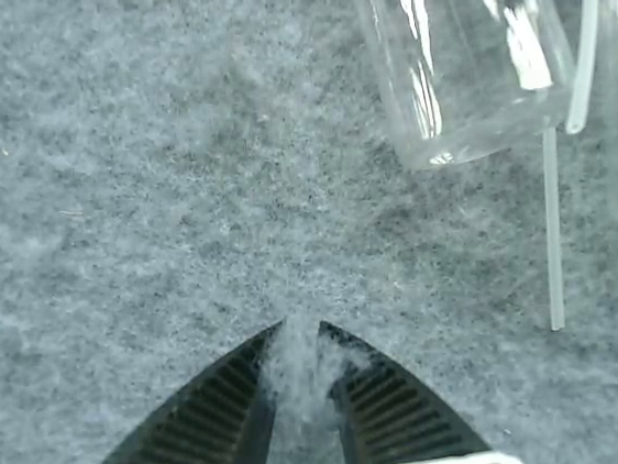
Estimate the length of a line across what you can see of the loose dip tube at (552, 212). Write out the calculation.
Actual size ≈ 5.5 cm
Edge pixels: (548, 129), (558, 330)
Apparent size = √((558 - 548)² + (330 - 129)²) = 201 px
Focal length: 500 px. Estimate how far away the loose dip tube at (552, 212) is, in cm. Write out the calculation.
Distance = focal length · actual size / apparent size = 500 · 5.5 / 201 = 13.7 cm
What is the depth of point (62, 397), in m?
0.138
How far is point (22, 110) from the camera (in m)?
0.144
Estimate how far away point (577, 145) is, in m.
0.137
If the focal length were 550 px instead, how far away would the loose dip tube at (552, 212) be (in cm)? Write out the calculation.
Distance = focal length · actual size / apparent size = 550 · 5.5 / 201 = 15.0 cm
